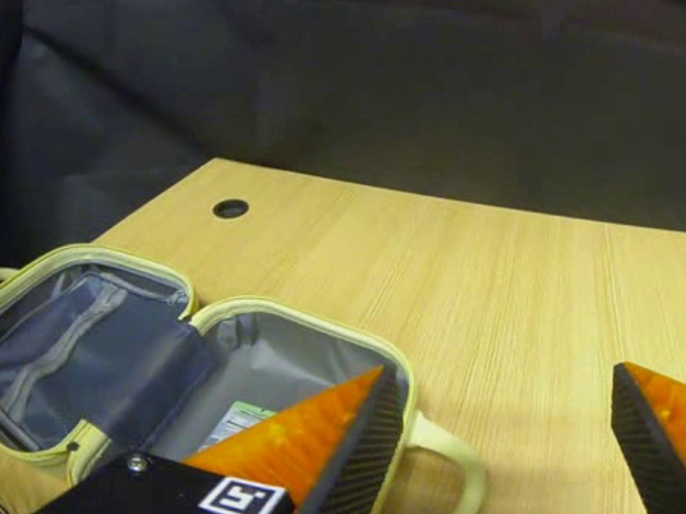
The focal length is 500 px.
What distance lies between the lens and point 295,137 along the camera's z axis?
0.740 metres

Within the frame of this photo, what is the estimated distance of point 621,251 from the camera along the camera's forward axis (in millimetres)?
583

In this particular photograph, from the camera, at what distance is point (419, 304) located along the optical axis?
1.786 feet

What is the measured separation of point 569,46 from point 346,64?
295 millimetres

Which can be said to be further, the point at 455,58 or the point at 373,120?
the point at 373,120

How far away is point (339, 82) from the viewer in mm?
634

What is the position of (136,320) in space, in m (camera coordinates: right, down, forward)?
(-0.224, 0.083, 0.486)

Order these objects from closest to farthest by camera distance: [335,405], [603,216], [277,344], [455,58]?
[335,405] < [277,344] < [455,58] < [603,216]

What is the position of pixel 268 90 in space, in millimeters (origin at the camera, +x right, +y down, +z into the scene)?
(-123, -272, 696)

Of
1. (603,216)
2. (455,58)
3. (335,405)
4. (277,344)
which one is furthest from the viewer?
(603,216)

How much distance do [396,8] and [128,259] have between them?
0.460m

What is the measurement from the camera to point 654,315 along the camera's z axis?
47.9 centimetres

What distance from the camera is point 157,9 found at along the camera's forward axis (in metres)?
0.671

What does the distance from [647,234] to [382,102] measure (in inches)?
17.24

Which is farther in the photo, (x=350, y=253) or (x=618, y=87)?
(x=350, y=253)

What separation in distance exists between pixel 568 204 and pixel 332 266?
0.342m

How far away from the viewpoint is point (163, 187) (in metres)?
0.886

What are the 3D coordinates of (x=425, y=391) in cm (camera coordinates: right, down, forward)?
(6.9, 14.5, 44.5)

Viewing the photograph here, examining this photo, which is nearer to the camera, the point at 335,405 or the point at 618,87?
the point at 335,405

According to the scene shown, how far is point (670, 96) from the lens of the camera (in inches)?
17.82

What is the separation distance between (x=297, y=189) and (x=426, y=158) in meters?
0.219

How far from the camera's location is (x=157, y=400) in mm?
389

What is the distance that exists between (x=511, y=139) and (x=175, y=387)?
51.8 cm
